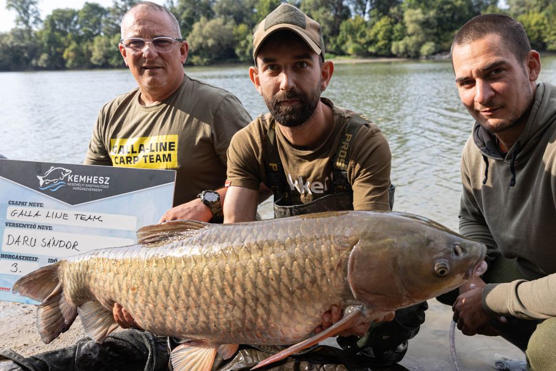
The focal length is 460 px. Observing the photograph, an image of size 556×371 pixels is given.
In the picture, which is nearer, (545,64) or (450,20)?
(545,64)

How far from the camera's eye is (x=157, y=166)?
334 cm

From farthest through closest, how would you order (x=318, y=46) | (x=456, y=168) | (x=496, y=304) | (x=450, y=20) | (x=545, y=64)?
(x=450, y=20) → (x=545, y=64) → (x=456, y=168) → (x=318, y=46) → (x=496, y=304)

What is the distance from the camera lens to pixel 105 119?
3.64 metres

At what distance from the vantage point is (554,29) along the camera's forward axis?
54370 mm

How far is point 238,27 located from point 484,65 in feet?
252

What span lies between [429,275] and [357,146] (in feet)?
3.24

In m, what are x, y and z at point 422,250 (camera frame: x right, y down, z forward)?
(0.51, 0.23, 1.59)

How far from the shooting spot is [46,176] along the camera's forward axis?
3.03 meters

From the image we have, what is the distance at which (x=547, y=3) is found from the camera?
6736 centimetres

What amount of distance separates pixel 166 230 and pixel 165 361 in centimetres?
80

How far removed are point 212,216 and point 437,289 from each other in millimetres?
1712

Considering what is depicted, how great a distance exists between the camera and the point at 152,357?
235 centimetres

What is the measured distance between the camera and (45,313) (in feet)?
7.48

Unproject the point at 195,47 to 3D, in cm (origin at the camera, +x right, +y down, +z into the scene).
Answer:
(-1245, -2099, 7153)

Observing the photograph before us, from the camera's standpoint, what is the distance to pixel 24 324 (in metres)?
3.49

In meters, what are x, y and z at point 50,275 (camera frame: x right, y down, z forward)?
(-1.08, 0.43, 2.28)

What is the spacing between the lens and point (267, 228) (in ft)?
5.87

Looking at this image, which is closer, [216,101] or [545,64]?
[216,101]

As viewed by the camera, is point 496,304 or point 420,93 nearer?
point 496,304

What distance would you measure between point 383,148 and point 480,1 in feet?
269

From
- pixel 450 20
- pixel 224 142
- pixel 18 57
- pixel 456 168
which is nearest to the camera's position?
pixel 224 142

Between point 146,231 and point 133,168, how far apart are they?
0.88 m
